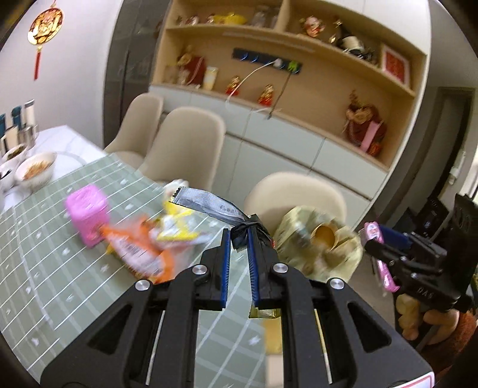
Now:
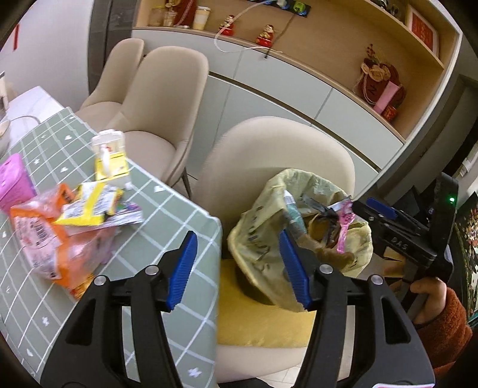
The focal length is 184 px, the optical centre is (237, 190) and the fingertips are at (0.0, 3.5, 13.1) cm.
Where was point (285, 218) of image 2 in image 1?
[299, 236]
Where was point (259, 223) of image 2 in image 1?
[282, 241]
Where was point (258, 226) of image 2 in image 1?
[282, 243]
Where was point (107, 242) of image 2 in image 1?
[188, 254]
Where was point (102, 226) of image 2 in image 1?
[189, 242]
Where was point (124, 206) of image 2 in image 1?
[198, 232]
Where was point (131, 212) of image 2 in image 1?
[205, 235]
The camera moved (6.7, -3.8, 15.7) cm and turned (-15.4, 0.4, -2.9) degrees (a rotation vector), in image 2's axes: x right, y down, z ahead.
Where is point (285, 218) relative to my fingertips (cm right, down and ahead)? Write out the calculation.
Match in image 1: (299, 236)
Lens distortion: too large to triangulate
Depth by eye ≈ 24.6 cm
Right of the camera ≈ 6.6 cm
Down from the camera ≈ 3.9 cm
Offset = (right, down, depth) - fingertips = (6.6, 3.9, 24.6) - (0.0, 3.5, 13.1) = (6.6, 0.4, 11.5) cm
Would the fingertips close on that exact spot? no
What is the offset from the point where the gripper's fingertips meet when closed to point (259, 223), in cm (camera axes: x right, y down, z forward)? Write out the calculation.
Match in image 1: (282, 241)
Lens distortion: too large to triangulate
Depth by eye ≈ 27.8 cm
Right of the camera = (x - centre x) · depth / focal length = (259 - 237) · 27.8 / 184 = 3.3 cm
Down from the camera = (y - centre y) · depth / focal length = (223 - 190) · 27.8 / 184 = 5.0 cm
Offset = (right, down, depth) - fingertips = (3.3, 5.0, 27.8) - (0.0, 3.5, 13.1) = (3.3, 1.5, 14.7) cm
Would the fingertips close on that exact spot? no
